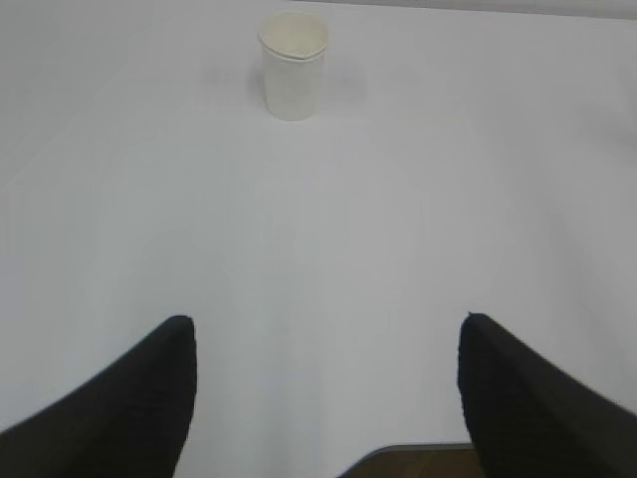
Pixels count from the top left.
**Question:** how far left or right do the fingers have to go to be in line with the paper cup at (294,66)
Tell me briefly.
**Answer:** 0.028 metres left.

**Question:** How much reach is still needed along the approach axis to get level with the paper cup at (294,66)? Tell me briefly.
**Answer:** Around 0.380 metres forward.

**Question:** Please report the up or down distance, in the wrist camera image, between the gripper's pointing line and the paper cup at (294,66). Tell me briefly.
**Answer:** A correction of 0.045 metres up.

